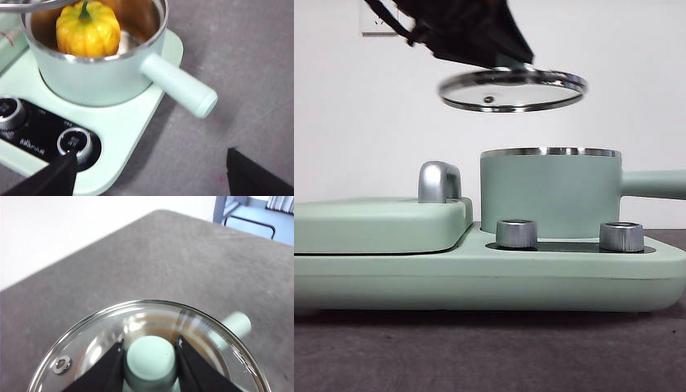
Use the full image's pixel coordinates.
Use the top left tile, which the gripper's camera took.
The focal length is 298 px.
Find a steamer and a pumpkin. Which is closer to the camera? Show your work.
Steamer: at (98, 78), depth ~ 30.1 cm
Pumpkin: at (88, 30), depth ~ 34.8 cm
Depths: 30.1 < 34.8
Closer: steamer
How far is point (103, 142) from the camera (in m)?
0.32
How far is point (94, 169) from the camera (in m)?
0.30
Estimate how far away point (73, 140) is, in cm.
29.8
